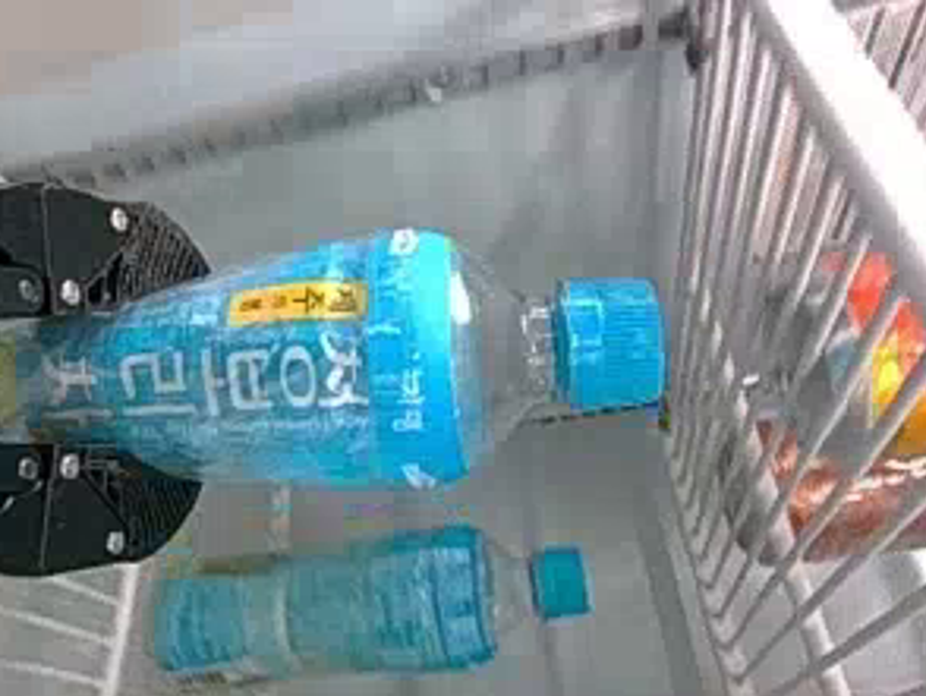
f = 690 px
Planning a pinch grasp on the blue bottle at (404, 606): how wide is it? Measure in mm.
54 mm.
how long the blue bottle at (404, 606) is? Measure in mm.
197 mm.
